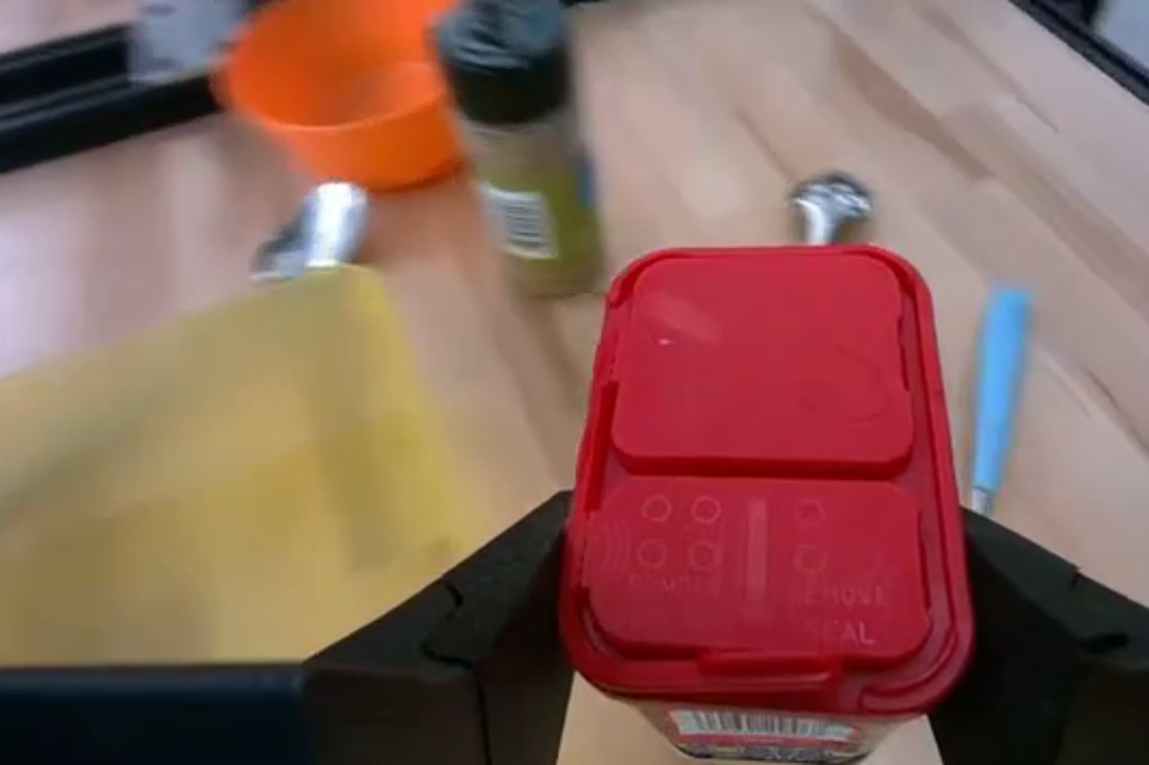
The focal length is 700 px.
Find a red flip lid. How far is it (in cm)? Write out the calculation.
Position in the image: (759, 466)
Edge pixels: (574, 505), (958, 505)
Size in the image = 958 - 574 = 384 px
Real size ≈ 4.6 cm
Distance = focal length · real size / size in the image = 700 · 4.6 / 384 = 8.4 cm
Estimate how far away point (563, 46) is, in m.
0.216
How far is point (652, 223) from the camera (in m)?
0.313
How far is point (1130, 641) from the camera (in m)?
0.060
